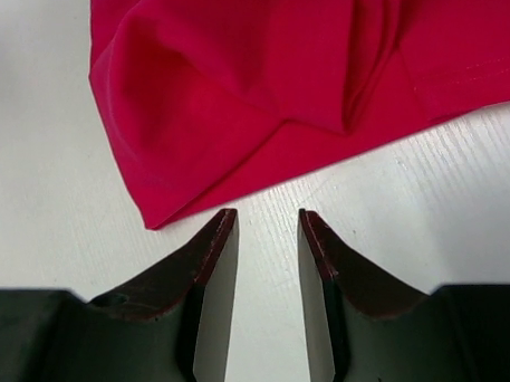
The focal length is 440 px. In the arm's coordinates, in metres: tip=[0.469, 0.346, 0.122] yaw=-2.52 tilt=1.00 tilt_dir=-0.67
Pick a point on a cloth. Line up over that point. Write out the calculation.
Cloth: at (251, 67)
Where the gripper would land: (345, 210)
Error right in the picture ≈ -0.046 m
Error up in the picture ≈ 0.081 m
Picture right, in the arm's axes = (cos(yaw), sin(yaw)) = (cos(-2.52), sin(-2.52)) = (-0.813, -0.582)
Picture up, in the arm's axes = (-sin(yaw), cos(yaw)) = (0.582, -0.813)
Move = error right × picture right + error up × picture up = -0.046 × (-0.813, -0.582) + 0.081 × (0.582, -0.813) = (0.085, -0.039) m
New position = tip + move = (0.469, 0.346) + (0.085, -0.039) = (0.554, 0.307) m
Distance to move = √(0.085² + (-0.039)²) = 0.094 m
Lined up before moving (within 0.02 m)? 0.094 ≥ 0.02, so no
